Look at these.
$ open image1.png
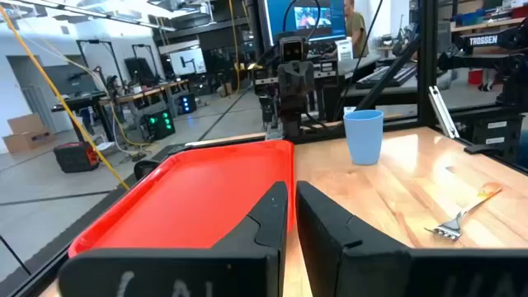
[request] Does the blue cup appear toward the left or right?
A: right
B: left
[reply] A
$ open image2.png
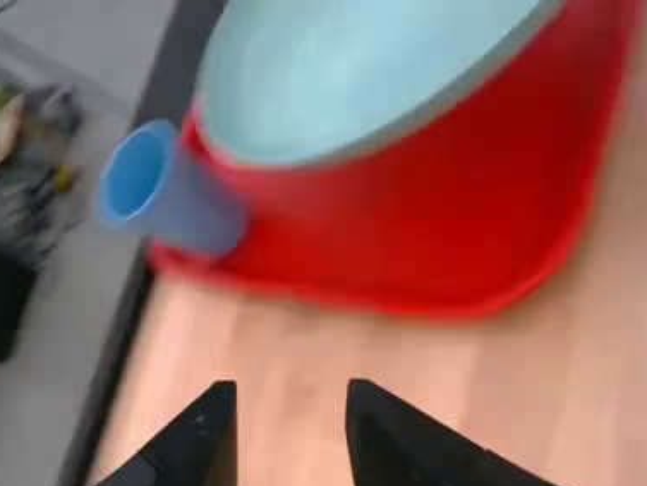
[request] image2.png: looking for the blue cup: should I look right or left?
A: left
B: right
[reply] A
